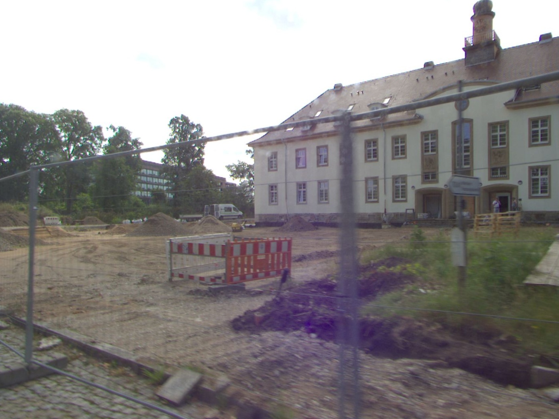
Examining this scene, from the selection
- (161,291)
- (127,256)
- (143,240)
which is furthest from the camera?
(143,240)

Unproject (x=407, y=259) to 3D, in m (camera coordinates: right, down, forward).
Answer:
(2.70, 1.02, 8.21)

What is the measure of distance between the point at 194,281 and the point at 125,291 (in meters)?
1.64

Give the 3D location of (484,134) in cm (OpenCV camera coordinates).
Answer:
(1746, -617, 3293)

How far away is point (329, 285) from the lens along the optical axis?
23.0ft

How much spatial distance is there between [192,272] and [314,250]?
8862 millimetres

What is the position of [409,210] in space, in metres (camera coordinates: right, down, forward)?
(12.45, 0.14, 37.22)

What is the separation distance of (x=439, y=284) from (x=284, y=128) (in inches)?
194

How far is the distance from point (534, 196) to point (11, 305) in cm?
3420

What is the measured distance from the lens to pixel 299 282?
8.66m

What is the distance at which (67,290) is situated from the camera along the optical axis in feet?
31.1

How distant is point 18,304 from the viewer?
8.08 meters

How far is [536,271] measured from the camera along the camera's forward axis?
18.2 ft

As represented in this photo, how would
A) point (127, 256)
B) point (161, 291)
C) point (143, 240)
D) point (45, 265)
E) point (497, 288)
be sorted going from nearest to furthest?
point (497, 288)
point (161, 291)
point (45, 265)
point (127, 256)
point (143, 240)

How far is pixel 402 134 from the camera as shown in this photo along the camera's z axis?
3769 centimetres

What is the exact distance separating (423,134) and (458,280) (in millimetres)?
33075

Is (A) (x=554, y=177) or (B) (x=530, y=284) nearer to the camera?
(B) (x=530, y=284)

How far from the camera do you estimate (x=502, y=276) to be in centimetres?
534

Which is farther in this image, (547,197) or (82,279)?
(547,197)

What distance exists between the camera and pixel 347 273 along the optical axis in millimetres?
8913

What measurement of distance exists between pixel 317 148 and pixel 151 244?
24.2 meters

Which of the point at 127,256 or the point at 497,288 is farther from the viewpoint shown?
the point at 127,256

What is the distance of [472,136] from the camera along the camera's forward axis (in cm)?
3349
